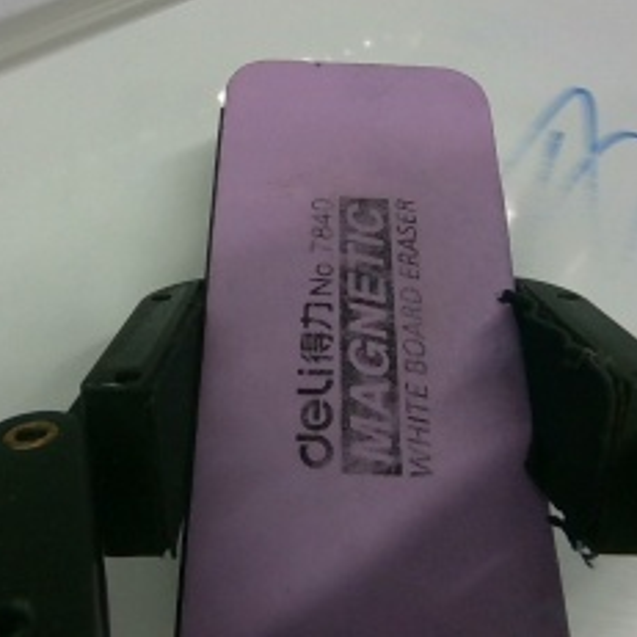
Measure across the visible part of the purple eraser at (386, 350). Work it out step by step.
Physical span ~ 4.5 cm
Edge pixels: (205, 350), (519, 350)
Span in pixels = 519 - 205 = 314 px
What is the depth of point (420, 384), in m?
0.083
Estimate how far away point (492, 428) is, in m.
0.082
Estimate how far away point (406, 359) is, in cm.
8.4
